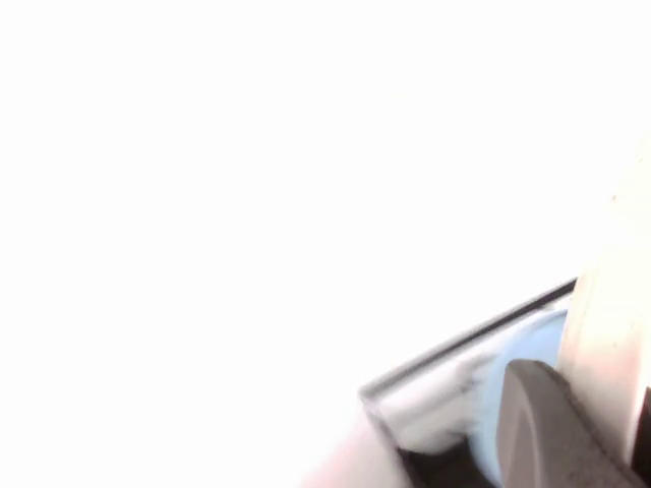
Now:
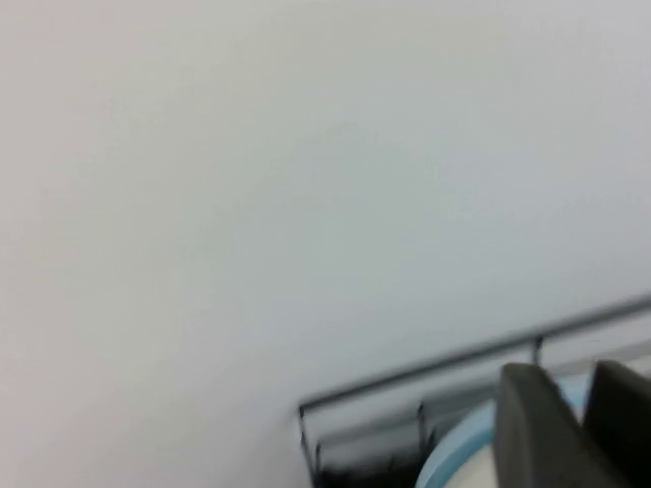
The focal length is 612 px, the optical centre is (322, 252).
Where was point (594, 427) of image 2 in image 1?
on the gripper
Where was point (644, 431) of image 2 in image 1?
on the gripper
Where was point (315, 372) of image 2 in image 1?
[363, 372]
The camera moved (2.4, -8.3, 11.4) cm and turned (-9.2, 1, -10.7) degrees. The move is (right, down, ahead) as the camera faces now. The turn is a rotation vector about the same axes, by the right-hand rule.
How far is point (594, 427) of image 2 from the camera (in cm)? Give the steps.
Match in image 1: it moves with the camera, so can't triangulate
Depth by eye ≈ 11.4 cm
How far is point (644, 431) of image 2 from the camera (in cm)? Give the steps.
Match in image 1: it moves with the camera, so can't triangulate
Depth by eye ≈ 9.7 cm
